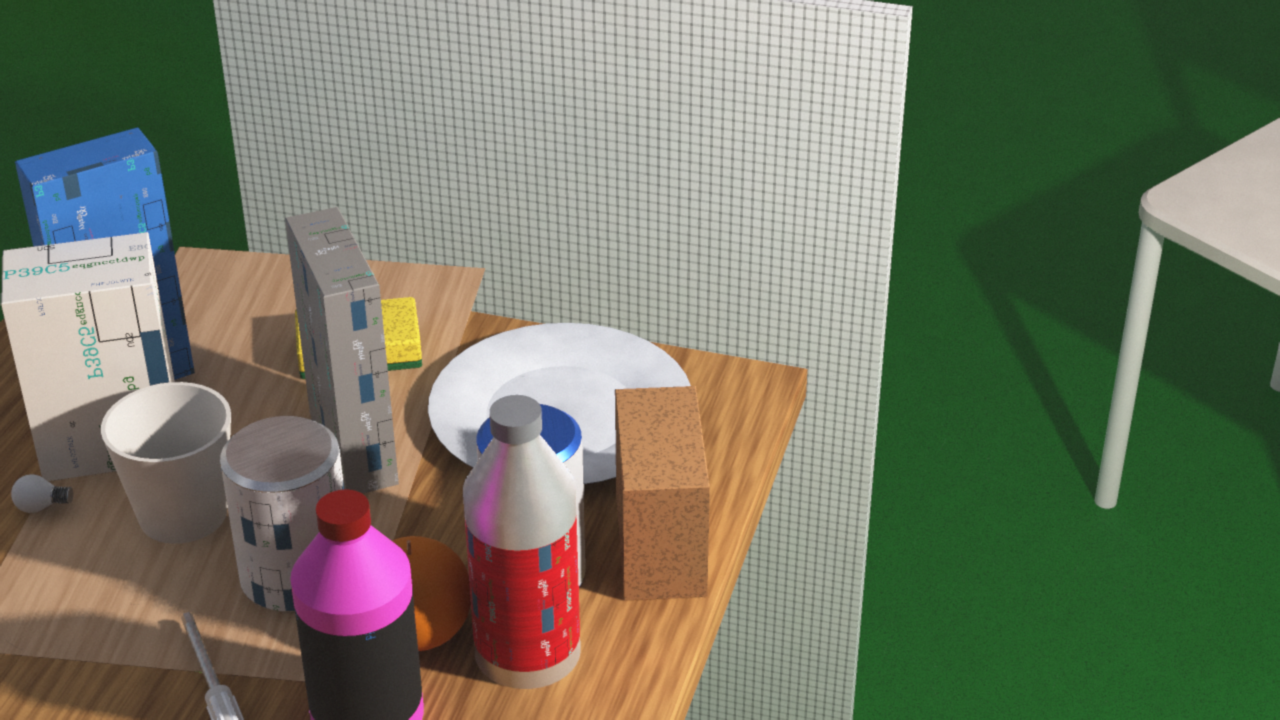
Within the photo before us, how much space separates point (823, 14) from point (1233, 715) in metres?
1.097

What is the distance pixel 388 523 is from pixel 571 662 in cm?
19.0

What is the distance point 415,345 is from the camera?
151.3cm

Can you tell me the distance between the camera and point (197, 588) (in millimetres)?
1335

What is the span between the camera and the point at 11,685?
1267 mm

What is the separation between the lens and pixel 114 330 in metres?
1.363

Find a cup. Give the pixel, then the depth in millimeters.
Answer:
(177,483), 1329 millimeters

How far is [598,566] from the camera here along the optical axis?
4.435 feet

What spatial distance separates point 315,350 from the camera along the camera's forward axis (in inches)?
54.68

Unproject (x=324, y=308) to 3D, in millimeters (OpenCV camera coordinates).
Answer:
(-204, -33, 1312)

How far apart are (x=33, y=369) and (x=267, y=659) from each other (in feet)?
0.867

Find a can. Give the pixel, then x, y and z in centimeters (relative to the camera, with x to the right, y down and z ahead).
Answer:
[276,500], at (-22.4, 8.7, 125.5)

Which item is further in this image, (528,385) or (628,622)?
(528,385)

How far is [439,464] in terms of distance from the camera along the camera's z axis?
1.437m

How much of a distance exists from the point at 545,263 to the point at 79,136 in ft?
5.688

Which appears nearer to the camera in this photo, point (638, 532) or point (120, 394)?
point (638, 532)

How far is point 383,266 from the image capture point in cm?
163.6

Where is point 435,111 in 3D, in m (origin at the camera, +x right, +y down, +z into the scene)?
(-0.187, -0.227, 1.858)

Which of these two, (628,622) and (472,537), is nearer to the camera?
(472,537)
